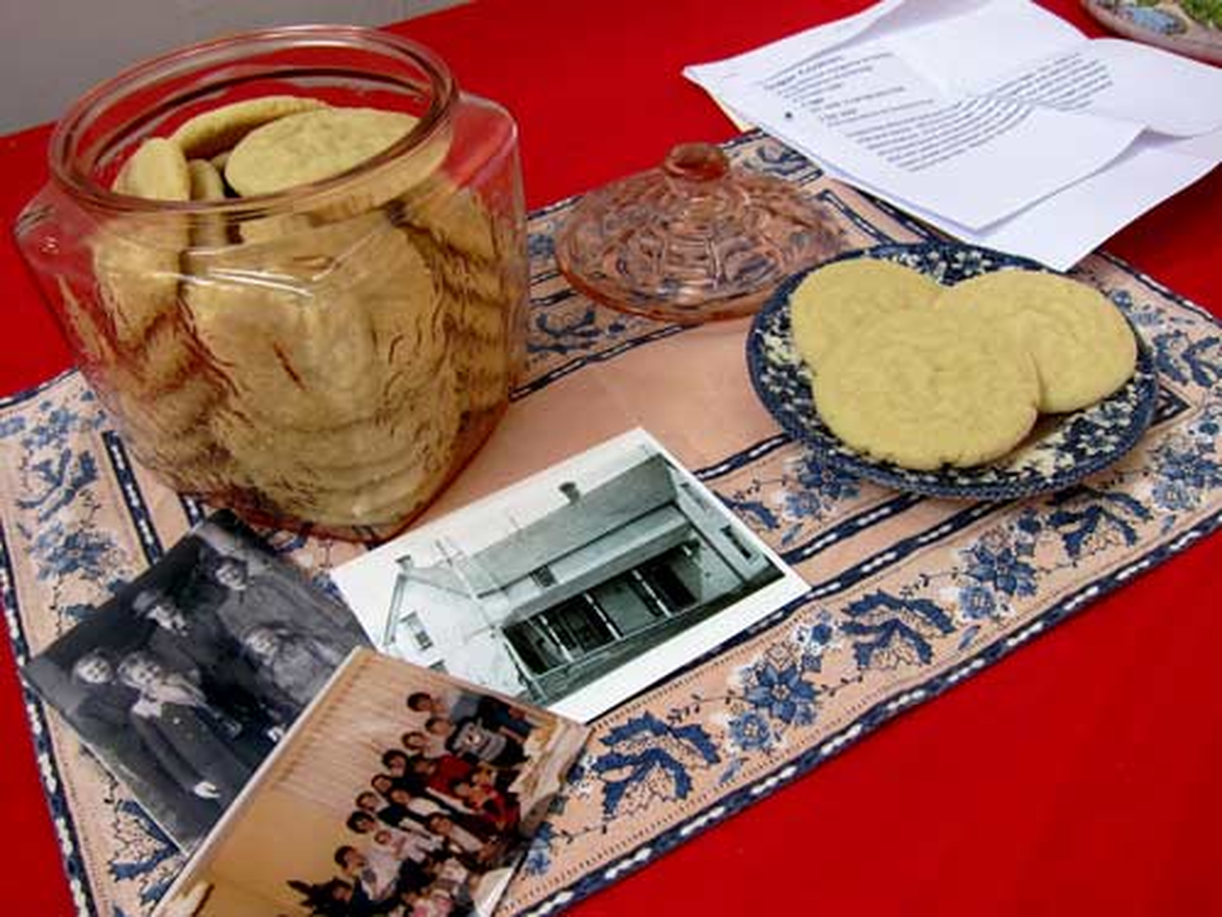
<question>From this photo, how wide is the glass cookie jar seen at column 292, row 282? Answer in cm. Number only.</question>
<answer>18.6</answer>
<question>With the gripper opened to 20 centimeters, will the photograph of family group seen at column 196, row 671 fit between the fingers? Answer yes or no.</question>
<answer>Yes.</answer>
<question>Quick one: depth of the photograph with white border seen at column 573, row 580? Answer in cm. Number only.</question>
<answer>62.3</answer>
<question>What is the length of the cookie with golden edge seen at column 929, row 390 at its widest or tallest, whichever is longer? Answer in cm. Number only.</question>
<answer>8.7</answer>
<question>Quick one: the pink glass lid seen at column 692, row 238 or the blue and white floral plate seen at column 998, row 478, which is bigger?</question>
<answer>blue and white floral plate</answer>
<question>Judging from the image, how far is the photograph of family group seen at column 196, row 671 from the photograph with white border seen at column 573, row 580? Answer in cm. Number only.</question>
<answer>14.5</answer>
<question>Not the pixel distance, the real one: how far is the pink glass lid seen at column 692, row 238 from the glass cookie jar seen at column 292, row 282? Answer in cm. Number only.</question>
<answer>25.5</answer>
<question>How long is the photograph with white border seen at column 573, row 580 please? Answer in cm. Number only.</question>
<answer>17.1</answer>
